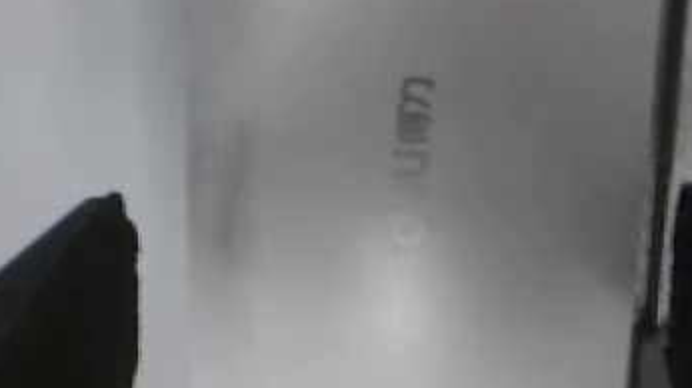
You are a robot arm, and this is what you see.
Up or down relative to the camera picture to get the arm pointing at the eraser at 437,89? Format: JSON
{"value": "up"}
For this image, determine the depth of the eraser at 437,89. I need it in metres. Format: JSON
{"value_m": 0.126}
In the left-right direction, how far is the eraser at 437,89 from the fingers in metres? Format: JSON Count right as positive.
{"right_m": 0.005}
